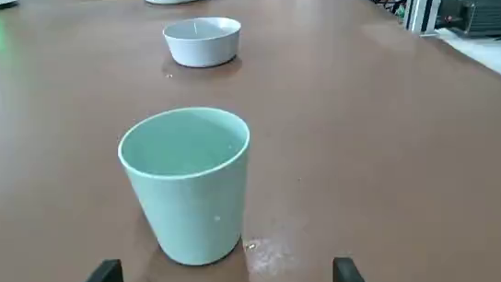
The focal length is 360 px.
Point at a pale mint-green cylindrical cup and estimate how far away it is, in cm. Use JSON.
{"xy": [182, 157], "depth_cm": 25.6}
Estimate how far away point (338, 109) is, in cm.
40.6
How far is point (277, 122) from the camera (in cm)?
38.7
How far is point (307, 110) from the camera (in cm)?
40.7
